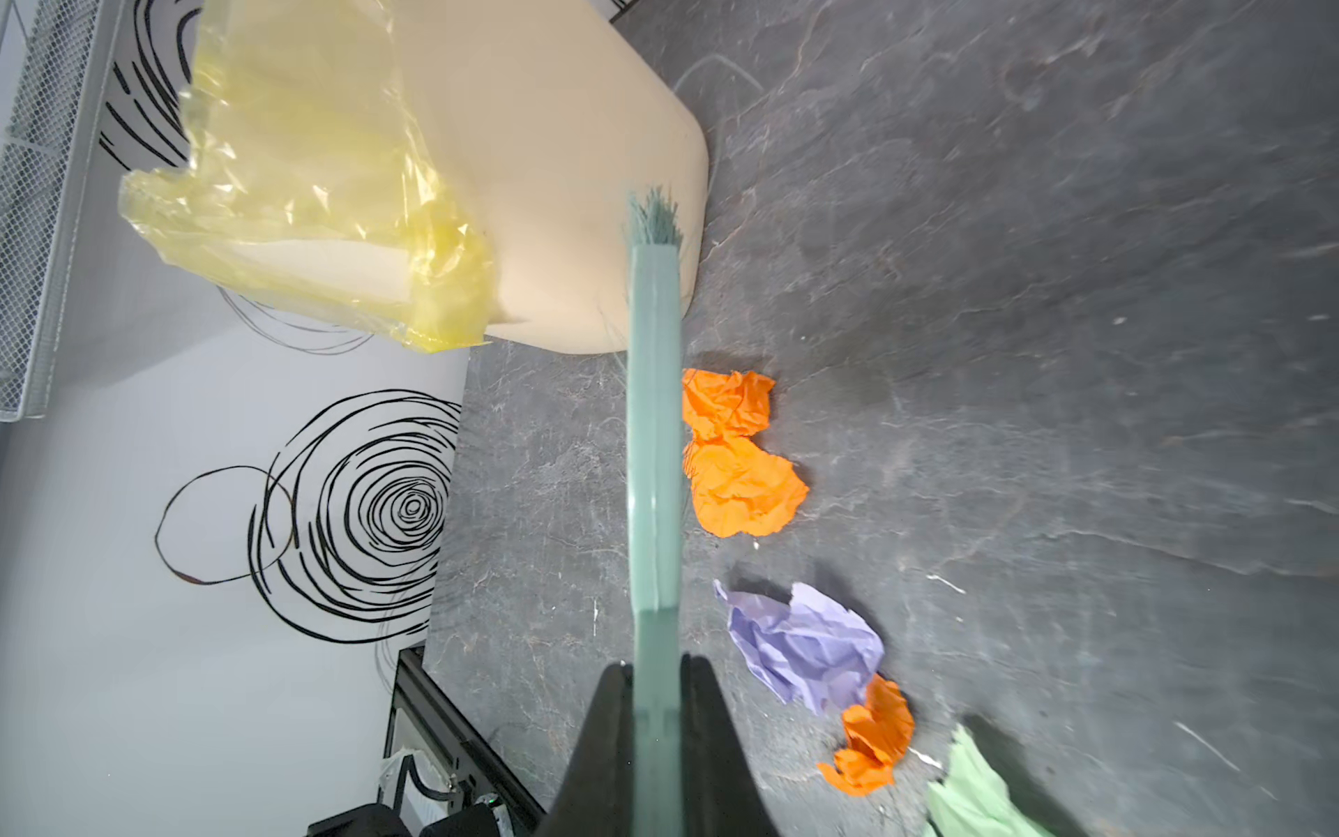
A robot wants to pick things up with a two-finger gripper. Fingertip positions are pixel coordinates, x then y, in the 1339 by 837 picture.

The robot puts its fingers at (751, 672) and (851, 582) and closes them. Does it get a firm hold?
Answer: Yes

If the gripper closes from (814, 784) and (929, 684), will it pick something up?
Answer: No

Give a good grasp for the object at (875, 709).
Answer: [[766, 691], [860, 602]]

